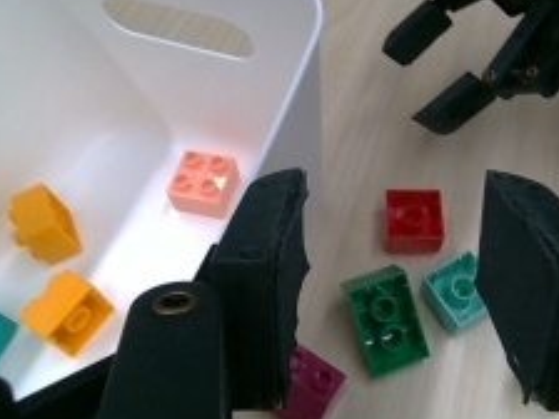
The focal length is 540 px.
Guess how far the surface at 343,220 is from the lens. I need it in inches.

12.9 inches

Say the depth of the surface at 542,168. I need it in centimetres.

33.1 centimetres

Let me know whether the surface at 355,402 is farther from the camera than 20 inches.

no

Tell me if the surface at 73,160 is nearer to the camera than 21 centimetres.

no

